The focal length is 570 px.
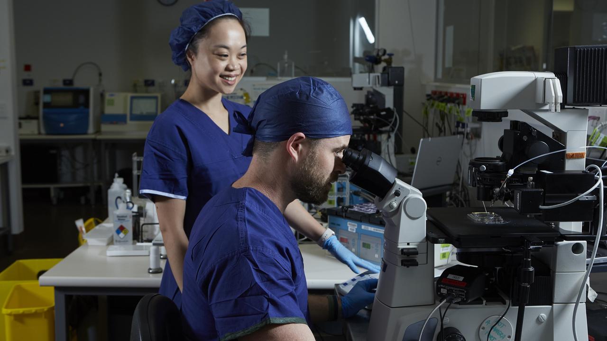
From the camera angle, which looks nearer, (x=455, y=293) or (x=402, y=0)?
(x=455, y=293)

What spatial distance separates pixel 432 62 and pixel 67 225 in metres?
3.62

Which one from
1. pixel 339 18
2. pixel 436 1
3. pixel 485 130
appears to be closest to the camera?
pixel 485 130

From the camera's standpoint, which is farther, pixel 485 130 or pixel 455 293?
pixel 485 130

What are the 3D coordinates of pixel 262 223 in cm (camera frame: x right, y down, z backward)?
(-8, 10, -112)

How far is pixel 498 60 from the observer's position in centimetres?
346

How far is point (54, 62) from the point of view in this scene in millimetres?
6762

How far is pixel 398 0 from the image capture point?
4.73 m

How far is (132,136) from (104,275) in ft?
13.9

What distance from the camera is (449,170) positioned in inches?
112

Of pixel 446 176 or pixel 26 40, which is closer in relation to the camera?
pixel 446 176

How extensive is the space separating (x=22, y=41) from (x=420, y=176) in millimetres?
5767

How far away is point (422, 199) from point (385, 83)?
8.30 ft

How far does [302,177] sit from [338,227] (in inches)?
40.4

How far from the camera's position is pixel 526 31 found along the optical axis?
10.4 ft

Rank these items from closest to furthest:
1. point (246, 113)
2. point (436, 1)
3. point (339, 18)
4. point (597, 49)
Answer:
point (597, 49) < point (246, 113) < point (436, 1) < point (339, 18)

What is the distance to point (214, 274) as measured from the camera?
3.35 feet

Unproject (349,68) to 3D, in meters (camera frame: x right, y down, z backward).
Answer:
(0.47, -1.03, -5.78)

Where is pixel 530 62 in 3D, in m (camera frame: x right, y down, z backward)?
(1.25, -0.59, -3.15)

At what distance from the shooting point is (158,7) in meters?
6.75

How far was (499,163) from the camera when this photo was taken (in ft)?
3.95

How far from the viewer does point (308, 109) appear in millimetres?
1184

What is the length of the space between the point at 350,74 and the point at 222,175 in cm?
421
